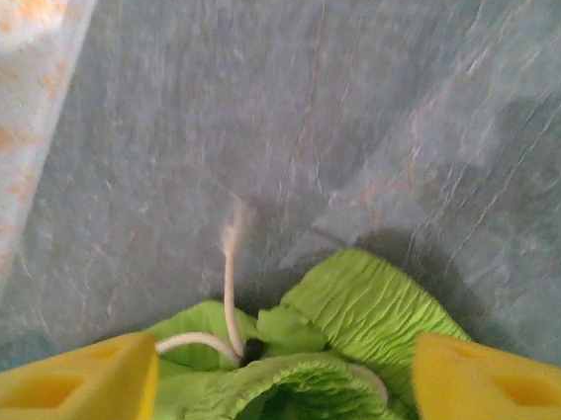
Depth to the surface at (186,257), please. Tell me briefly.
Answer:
The depth of the surface at (186,257) is 301 mm.
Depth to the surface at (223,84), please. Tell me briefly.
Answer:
The depth of the surface at (223,84) is 252 mm.
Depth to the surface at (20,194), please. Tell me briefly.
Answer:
The depth of the surface at (20,194) is 425 mm.
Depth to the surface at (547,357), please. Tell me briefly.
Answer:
The depth of the surface at (547,357) is 183 mm.
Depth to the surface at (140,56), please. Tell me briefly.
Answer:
The depth of the surface at (140,56) is 287 mm.
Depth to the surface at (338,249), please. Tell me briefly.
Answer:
The depth of the surface at (338,249) is 231 mm.
